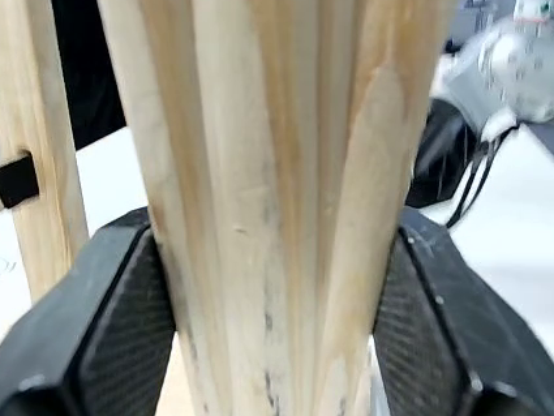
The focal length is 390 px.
The spot at column 270, row 254 is how far from the camera? Roughly is fine. Write numbers in words. Answer: Seven centimetres.
I want to know how far the spot at column 194, row 168 is from the camera. Roughly is fine. Write numbers in words. Answer: Seven centimetres.
Depth estimate for the spot at column 4, row 201, please. Roughly is fine. Write numbers in words. Answer: Twenty centimetres.
distance from camera to the spot at column 20, row 236? Roughly is fine. Write numbers in words. Answer: Twenty-four centimetres.
Let me know the depth of the spot at column 514, row 44. Roughly is fine. Write numbers in words. Answer: Twenty-eight centimetres.
Please determine how far apart the spot at column 514, row 44 and the spot at column 20, row 236 are. Roughly is fine. Write numbers in words. Answer: Thirty-five centimetres.
From this vantage point, how far off is the spot at column 198, row 188? Roughly is fine. Write numbers in words. Answer: Seven centimetres.
Find the distance between the spot at column 228, row 299 and the camera. Roughly is fine. Write numbers in words. Answer: Eight centimetres.
